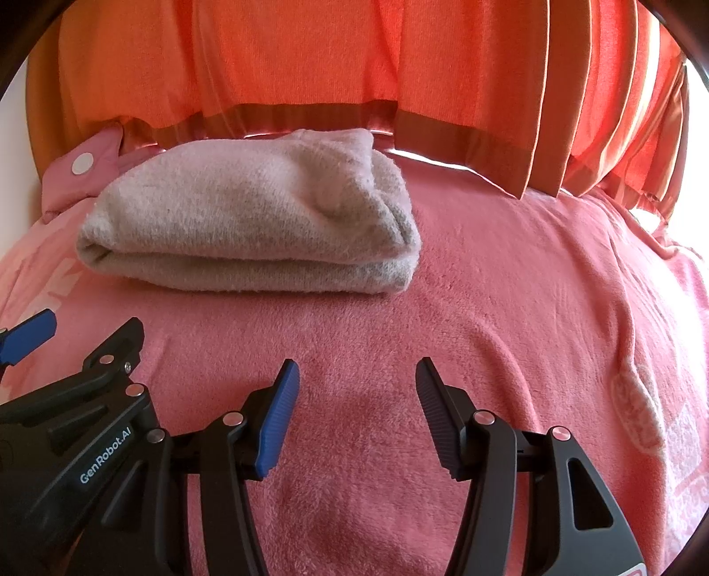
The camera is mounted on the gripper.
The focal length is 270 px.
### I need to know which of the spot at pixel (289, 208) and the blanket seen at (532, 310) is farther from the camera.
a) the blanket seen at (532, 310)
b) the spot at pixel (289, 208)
a) the blanket seen at (532, 310)

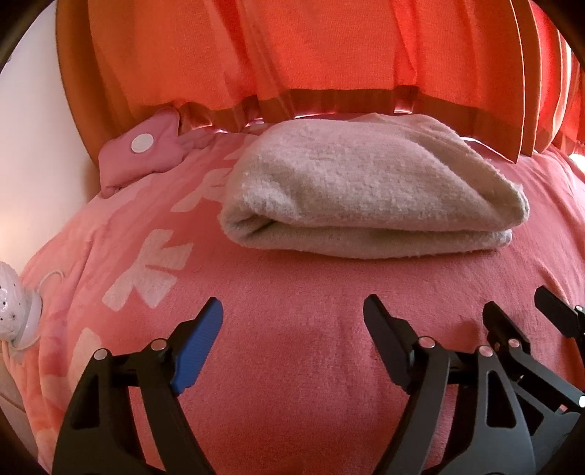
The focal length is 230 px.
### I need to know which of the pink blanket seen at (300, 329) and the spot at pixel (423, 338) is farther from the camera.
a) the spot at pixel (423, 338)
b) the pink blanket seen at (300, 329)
b) the pink blanket seen at (300, 329)

